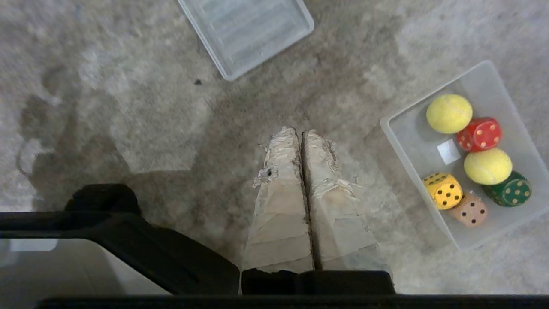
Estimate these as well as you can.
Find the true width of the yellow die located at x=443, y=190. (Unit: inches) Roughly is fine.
2 inches
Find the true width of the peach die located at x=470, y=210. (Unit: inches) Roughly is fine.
2 inches
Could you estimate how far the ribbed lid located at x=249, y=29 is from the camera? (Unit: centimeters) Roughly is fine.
47 centimeters
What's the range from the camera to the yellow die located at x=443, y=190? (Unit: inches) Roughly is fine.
18 inches
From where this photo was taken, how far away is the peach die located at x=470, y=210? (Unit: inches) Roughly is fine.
18 inches
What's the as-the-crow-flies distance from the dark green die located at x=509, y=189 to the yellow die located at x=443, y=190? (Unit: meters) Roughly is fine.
0.11 meters
